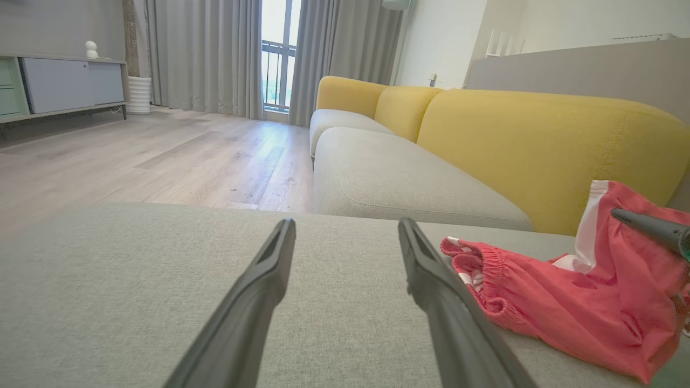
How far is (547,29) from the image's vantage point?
1433mm

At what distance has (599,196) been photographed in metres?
0.299

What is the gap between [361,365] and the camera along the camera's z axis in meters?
0.196

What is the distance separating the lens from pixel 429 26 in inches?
94.52

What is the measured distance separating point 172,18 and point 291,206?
315.2cm

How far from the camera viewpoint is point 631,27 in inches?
39.66

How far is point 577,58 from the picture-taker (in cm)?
98.6

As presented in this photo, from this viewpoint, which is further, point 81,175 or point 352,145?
point 81,175

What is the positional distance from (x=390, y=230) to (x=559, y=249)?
30.4cm

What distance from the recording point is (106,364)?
0.168 m

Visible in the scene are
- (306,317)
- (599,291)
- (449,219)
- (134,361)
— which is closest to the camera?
(134,361)

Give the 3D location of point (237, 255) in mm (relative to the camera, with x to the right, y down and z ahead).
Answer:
(-119, 55, 292)

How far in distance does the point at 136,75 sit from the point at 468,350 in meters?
3.524

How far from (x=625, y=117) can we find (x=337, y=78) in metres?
2.464

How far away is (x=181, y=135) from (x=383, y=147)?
72.69 inches

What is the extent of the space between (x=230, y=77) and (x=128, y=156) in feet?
7.023

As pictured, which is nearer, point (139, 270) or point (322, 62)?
point (139, 270)

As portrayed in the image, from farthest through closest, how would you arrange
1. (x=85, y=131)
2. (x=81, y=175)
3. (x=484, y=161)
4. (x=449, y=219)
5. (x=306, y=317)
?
(x=85, y=131) > (x=81, y=175) > (x=484, y=161) > (x=449, y=219) > (x=306, y=317)

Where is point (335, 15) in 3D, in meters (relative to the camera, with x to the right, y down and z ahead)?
(-0.108, -2.280, 3.103)

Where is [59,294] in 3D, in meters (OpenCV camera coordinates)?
(-0.243, 0.076, 0.212)

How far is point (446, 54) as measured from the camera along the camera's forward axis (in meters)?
2.016

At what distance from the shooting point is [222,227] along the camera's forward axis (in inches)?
13.81

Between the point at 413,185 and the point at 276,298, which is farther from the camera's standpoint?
the point at 413,185
